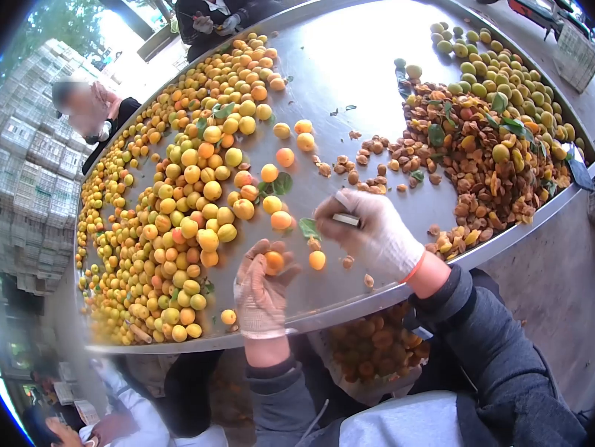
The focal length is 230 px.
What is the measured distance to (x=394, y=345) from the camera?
467 mm

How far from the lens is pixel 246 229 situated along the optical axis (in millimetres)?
495

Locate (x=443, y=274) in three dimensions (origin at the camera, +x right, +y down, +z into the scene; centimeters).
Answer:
(16.3, 5.7, 21.4)

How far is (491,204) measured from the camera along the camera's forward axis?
30.8 cm

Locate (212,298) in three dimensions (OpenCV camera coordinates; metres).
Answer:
(-0.197, 0.172, 0.484)

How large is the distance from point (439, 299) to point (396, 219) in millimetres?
110

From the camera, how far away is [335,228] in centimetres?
24.8

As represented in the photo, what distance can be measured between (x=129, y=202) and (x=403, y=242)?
36.47 inches

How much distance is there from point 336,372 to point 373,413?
33.0 centimetres

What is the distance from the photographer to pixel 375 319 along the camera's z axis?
51.1 centimetres

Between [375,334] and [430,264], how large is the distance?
36.8 cm

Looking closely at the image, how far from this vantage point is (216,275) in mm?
490

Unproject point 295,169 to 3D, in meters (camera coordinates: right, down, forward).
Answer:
(-0.005, -0.117, 0.487)

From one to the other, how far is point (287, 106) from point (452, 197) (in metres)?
0.450

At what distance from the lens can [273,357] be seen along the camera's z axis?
272mm

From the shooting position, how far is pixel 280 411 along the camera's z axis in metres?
0.254

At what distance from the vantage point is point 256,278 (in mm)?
282
